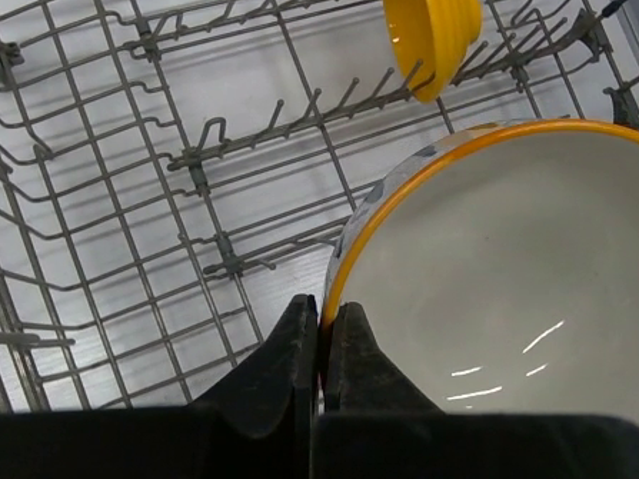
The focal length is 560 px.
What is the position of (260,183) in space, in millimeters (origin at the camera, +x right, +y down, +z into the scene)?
(-48, -46, 471)

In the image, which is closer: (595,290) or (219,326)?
(595,290)

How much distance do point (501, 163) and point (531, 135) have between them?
2.5 cm

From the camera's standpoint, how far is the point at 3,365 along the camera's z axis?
422mm

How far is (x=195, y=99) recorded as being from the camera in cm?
47.0

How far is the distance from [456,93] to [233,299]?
0.266m

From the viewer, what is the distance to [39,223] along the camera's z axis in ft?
1.451

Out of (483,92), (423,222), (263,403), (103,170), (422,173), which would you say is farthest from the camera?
(483,92)

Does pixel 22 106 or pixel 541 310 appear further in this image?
pixel 22 106

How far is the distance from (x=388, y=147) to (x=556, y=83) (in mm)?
172

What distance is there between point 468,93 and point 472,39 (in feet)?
0.311

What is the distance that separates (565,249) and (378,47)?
379 millimetres

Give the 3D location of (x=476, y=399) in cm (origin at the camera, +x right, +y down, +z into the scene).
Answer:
(5.1, 5.2, 17.7)

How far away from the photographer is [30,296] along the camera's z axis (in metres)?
0.433

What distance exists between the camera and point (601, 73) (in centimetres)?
51.9

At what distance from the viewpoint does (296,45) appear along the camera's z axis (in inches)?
19.45

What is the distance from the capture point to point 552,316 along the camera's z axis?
0.582 feet

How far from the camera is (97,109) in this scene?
45.3cm

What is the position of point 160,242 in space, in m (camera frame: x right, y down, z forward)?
(-0.124, 0.002, 0.447)

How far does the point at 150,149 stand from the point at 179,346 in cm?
15.4

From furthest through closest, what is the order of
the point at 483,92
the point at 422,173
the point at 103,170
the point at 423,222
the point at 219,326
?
the point at 483,92 → the point at 103,170 → the point at 219,326 → the point at 423,222 → the point at 422,173

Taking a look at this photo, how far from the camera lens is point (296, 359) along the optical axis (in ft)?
0.326

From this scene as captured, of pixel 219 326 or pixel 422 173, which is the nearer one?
pixel 422 173
